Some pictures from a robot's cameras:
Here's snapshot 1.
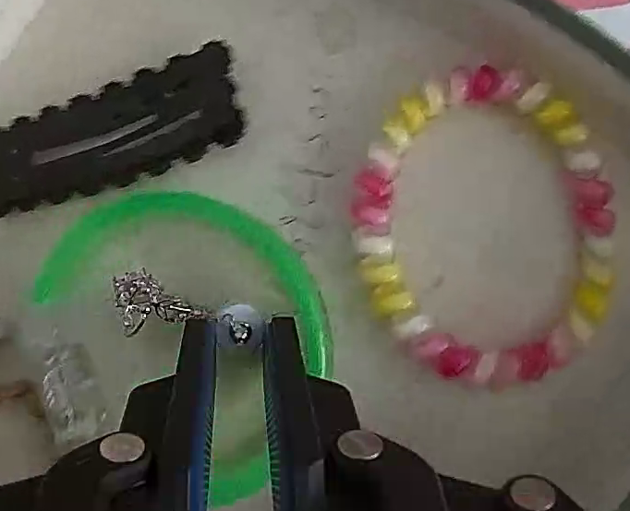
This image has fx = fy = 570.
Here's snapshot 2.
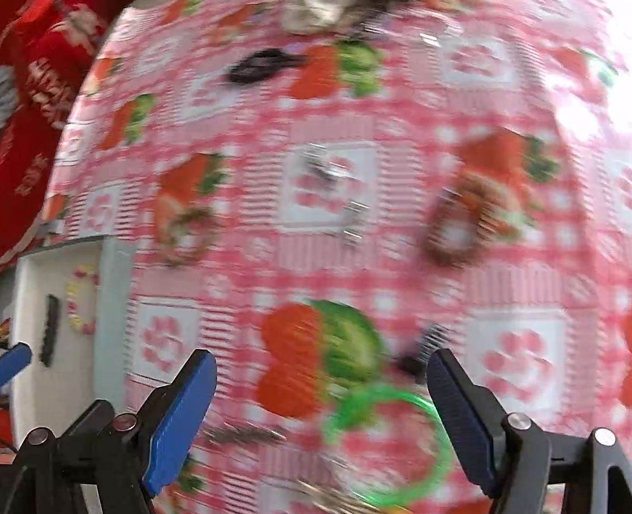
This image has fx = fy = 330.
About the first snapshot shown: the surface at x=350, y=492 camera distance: 3.1 in
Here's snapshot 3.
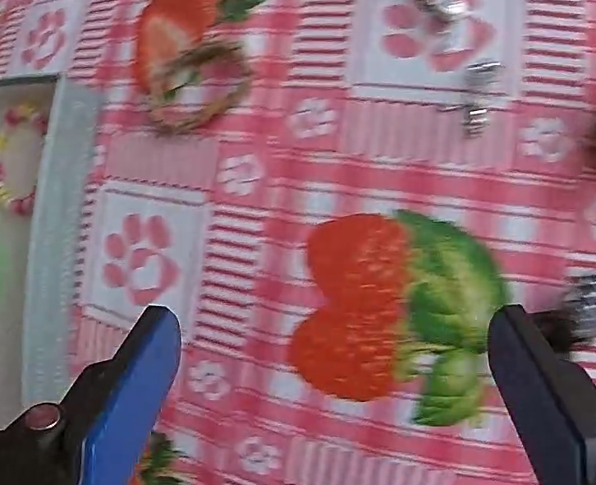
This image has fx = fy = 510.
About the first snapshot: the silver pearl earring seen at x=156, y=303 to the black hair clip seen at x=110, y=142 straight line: 1.7 in
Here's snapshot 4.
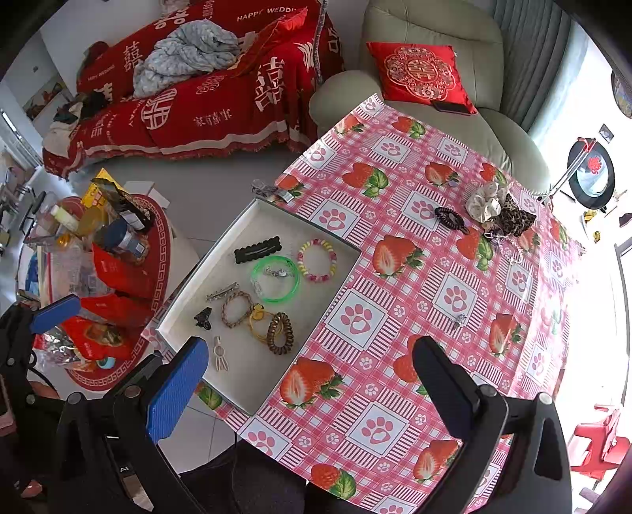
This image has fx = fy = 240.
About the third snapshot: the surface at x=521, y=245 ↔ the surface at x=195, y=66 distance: 6.9 in
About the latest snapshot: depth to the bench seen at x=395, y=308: 14.2 in
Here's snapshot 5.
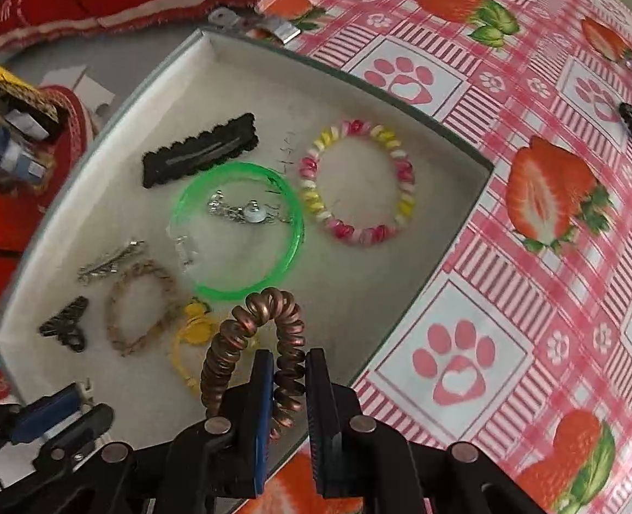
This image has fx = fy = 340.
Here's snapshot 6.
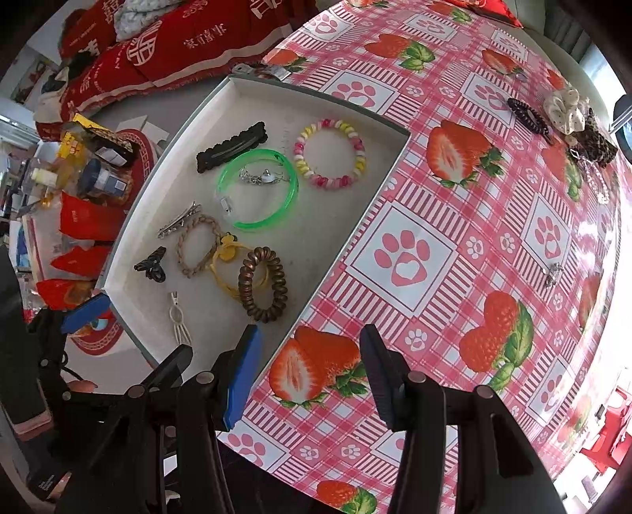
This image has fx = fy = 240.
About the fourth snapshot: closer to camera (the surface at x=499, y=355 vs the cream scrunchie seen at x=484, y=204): The surface at x=499, y=355
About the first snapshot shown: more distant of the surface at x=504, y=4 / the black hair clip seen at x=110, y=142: The black hair clip seen at x=110, y=142
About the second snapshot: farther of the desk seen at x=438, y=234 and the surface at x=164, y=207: The surface at x=164, y=207
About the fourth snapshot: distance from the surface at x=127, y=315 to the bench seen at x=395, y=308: 24.2 in
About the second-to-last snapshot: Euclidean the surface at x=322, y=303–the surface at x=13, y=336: 9.6 in
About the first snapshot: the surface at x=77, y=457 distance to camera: 3.0 in
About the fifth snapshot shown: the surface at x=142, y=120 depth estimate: 7.9 in
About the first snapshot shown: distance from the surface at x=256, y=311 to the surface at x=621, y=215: 3.5 in
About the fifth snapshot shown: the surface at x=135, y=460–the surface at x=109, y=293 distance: 6.3 in
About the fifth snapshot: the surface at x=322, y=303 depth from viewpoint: 6.8 in
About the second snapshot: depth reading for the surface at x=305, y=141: 9.9 in
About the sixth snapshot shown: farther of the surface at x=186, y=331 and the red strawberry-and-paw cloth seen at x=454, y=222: The surface at x=186, y=331
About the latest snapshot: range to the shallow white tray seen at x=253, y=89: 8.1 in
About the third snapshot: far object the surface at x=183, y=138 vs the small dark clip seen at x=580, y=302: The surface at x=183, y=138
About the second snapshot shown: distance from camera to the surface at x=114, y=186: 12.2 in
